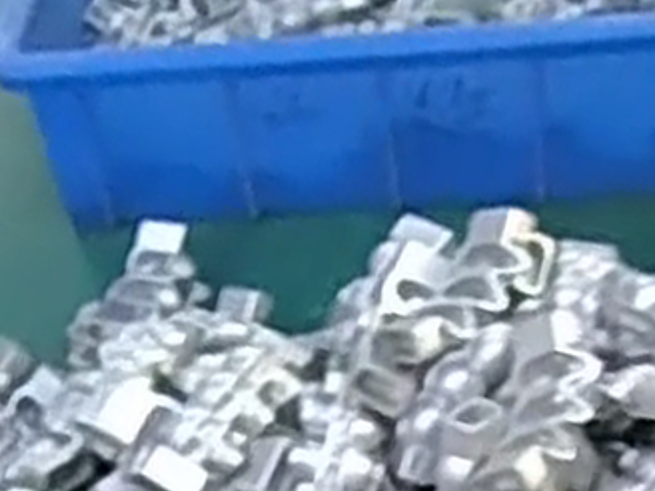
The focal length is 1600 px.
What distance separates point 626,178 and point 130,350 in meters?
0.178

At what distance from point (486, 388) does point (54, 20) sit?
0.257 meters

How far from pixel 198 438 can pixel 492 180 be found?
0.182 metres

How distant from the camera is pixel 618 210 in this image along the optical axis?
0.516 meters

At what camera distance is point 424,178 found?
1.683ft

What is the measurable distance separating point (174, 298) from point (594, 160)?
0.454 feet

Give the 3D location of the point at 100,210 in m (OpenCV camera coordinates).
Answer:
(-0.074, -0.012, 0.526)

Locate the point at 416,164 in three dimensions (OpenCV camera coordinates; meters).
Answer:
(0.029, -0.026, 0.510)

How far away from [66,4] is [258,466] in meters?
0.251

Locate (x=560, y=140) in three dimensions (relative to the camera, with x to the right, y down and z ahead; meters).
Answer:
(0.073, -0.033, 0.500)

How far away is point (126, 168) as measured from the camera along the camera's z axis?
513mm

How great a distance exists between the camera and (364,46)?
48.4cm

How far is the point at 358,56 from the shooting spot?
485mm

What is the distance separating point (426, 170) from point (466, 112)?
2.7 centimetres

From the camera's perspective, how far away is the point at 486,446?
0.344 meters

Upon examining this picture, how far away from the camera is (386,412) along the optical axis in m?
0.371

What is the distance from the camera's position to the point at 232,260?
0.531 metres

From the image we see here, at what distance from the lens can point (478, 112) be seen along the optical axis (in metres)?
0.495
